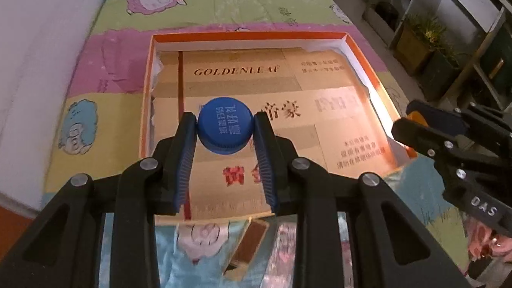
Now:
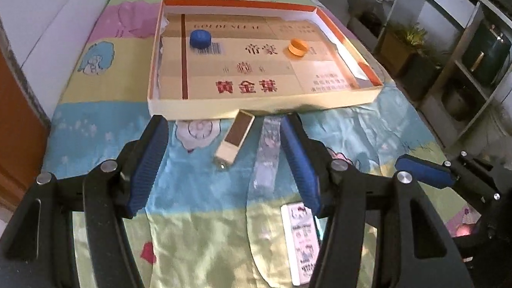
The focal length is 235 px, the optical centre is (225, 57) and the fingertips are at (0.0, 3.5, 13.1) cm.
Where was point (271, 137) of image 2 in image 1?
[286, 250]
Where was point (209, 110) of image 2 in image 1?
[215, 218]
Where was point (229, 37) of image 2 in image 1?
[239, 93]
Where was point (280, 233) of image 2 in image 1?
out of view
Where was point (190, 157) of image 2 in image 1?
[196, 268]
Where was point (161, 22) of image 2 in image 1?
[151, 71]
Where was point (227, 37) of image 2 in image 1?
[237, 93]
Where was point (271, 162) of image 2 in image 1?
[283, 278]
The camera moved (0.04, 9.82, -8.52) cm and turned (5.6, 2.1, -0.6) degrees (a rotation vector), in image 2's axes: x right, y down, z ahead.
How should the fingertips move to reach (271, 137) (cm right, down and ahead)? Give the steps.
Match in image 1: (286, 250)
Lens distortion: too large to triangulate
Depth by eye ≈ 21.3 cm
Right of the camera ≈ 4.4 cm
Down from the camera ≈ 7.6 cm
Offset = (right, down, depth) - fingertips = (4.4, 7.6, 21.3) - (0.0, 3.5, 13.1) = (4.4, 4.1, 8.2) cm
Between the fingers? no
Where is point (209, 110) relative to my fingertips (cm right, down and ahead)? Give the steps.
Match in image 1: (215, 218)
Lens distortion: too large to triangulate
Depth by eye ≈ 23.1 cm
Right of the camera = (x - centre x) * depth / focal length = (209 - 225) * 23.1 / 235 = -1.6 cm
Down from the camera = (y - centre y) * depth / focal length = (110 - 57) * 23.1 / 235 = 5.2 cm
Offset = (right, down, depth) - fingertips = (-1.6, 5.2, 23.1) - (0.0, 3.5, 13.1) = (-1.6, 1.7, 10.0) cm
Between the fingers? no
